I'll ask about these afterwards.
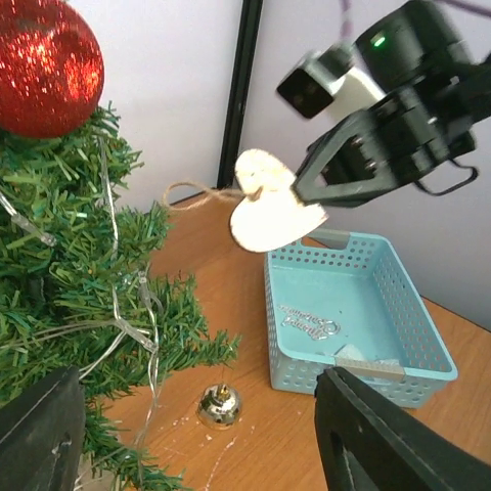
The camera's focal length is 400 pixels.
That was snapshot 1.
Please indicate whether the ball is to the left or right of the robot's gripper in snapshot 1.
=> left
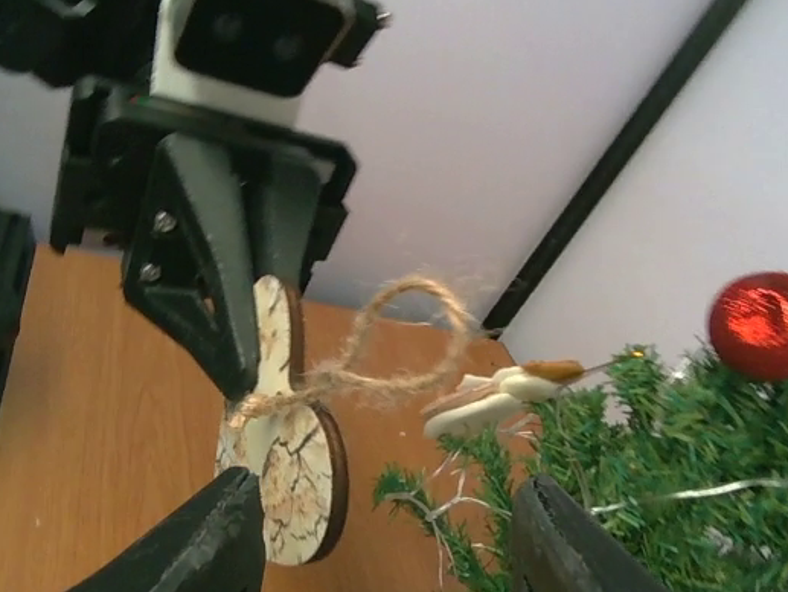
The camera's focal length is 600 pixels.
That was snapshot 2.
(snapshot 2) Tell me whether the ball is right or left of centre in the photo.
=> right
